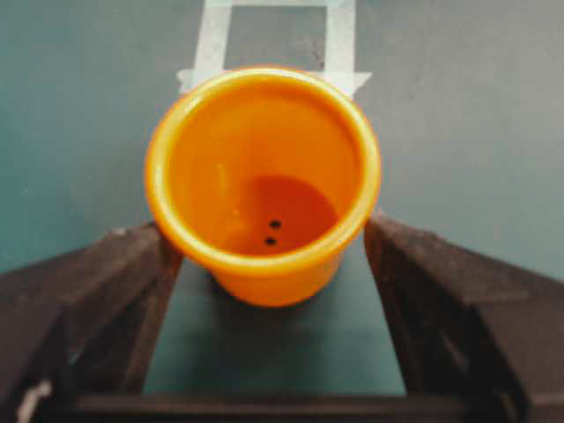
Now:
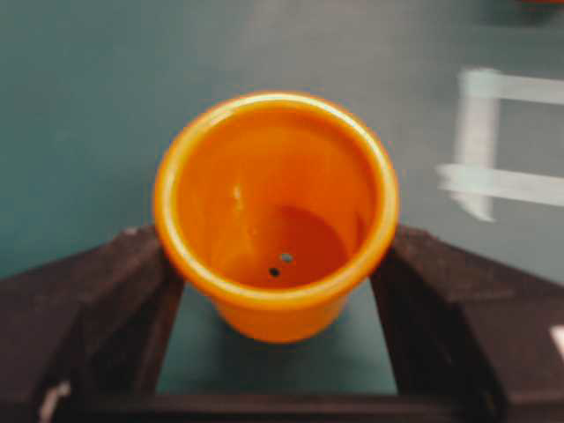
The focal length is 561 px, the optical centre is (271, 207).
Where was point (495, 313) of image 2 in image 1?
on the gripper
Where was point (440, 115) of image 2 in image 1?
[183, 25]
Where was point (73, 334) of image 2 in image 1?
on the gripper
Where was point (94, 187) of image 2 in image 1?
out of view
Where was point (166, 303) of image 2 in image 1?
on the gripper
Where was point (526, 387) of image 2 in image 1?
on the gripper
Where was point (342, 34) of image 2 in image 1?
out of view
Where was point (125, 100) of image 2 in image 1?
out of view
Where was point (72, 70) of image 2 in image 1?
out of view
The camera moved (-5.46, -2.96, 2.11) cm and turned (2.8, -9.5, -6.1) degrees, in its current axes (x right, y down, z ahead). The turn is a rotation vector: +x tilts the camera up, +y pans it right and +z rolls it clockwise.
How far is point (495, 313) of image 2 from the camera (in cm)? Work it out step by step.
Match in image 1: it moves with the camera, so can't triangulate
Depth ≈ 9.1 cm
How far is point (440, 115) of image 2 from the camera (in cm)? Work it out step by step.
Match in image 1: (183, 25)
Lens distortion: small
Without the rotation = (183, 25) rotated by (-2.8, 9.5, 6.1) degrees = (295, 53)
Shift in x = 295 − 440 = -145 px
Pixels from centre = 295 − 271 = 24 px
Depth = (focal length × move right − pixels from centre × move ahead) / shift = (561 × (-5.46) − 24 × 2.11) / (-145) = (-3063.06 − 50.64) / (-145) = -3113.7 / (-145) = 21.5 cm
